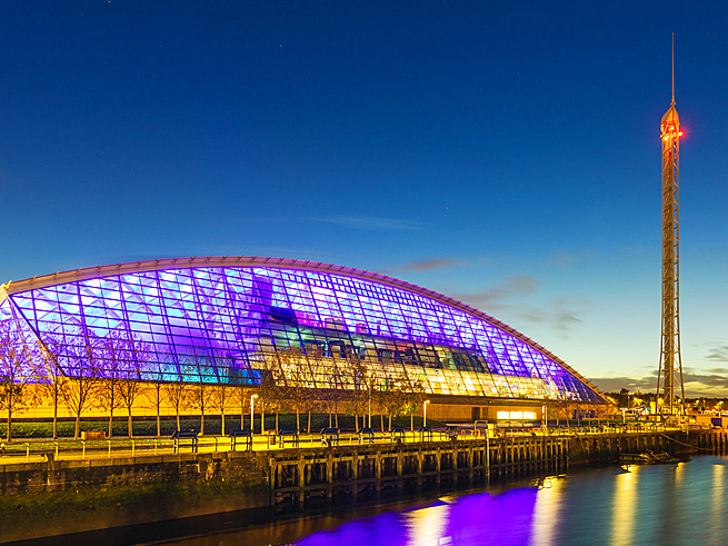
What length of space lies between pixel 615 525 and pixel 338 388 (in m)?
37.2

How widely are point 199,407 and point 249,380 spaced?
730 cm

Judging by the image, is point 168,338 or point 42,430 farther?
point 168,338

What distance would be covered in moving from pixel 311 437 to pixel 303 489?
6933mm

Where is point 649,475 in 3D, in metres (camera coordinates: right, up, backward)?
(28.76, -20.41, -68.76)

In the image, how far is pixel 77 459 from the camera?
32290 mm

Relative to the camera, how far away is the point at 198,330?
72.7 meters

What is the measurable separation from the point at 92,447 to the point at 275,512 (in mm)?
10639

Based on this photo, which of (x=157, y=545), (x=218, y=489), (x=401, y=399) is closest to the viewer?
(x=157, y=545)

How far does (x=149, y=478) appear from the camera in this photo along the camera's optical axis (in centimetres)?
3444

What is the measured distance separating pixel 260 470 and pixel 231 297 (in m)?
42.2

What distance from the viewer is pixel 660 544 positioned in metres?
35.6

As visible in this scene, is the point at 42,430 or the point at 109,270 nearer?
the point at 42,430

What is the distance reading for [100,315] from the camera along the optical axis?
68205 millimetres

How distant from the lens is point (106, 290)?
7147 centimetres

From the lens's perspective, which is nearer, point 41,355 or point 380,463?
point 380,463

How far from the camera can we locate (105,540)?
31.0 metres

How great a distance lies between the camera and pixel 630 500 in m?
50.4

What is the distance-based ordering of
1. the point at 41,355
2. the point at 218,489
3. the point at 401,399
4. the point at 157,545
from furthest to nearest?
the point at 401,399, the point at 41,355, the point at 218,489, the point at 157,545

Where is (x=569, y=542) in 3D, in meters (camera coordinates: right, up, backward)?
(10.74, -14.08, -35.66)

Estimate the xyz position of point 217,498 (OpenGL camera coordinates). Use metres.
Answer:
(-7.85, -12.12, -37.34)

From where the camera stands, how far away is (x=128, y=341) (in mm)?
64891

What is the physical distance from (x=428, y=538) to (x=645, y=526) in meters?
14.5
